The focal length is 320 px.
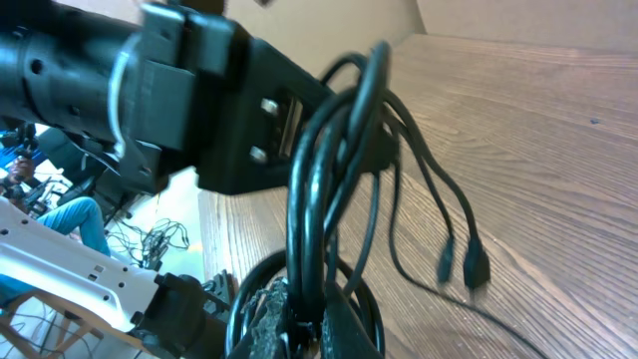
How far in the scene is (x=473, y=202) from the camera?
0.45 metres

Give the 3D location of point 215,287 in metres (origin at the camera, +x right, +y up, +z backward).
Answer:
(-0.179, -0.196, -0.574)

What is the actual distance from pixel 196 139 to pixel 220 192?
2.8 cm

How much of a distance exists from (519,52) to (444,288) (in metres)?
0.52

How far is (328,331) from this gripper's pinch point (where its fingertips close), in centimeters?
3.1

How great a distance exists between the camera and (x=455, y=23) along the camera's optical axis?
795 millimetres

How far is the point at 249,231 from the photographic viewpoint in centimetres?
67.7

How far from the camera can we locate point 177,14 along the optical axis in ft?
0.33

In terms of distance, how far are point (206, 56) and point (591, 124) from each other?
21.22 inches

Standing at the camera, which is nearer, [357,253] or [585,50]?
[357,253]

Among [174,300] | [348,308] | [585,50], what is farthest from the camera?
[585,50]

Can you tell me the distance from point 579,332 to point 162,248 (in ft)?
8.77

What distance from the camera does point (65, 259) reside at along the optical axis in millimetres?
341

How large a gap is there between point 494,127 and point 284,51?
1.872ft

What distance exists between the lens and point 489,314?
345 mm

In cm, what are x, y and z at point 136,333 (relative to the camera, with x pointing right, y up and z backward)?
(-20.8, -17.9, -36.9)

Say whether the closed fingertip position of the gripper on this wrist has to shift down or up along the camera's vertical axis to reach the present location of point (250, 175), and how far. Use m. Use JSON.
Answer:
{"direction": "up", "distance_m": 0.036}

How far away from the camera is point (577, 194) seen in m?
0.39

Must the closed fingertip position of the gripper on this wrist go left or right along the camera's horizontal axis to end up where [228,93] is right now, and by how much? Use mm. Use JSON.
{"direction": "left", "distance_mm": 34}

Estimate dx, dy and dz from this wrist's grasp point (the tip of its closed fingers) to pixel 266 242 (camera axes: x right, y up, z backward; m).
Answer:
(-0.095, -0.090, -0.527)

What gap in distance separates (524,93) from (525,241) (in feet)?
0.99

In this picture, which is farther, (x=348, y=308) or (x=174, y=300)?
(x=174, y=300)

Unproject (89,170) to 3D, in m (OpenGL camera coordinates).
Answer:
(-2.188, 0.076, -3.089)

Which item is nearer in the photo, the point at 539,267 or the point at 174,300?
the point at 539,267

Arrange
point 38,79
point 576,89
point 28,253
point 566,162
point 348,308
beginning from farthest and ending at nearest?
point 576,89 > point 566,162 > point 28,253 > point 38,79 > point 348,308

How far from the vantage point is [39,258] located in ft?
1.08

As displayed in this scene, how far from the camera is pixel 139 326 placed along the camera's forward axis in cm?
36.3
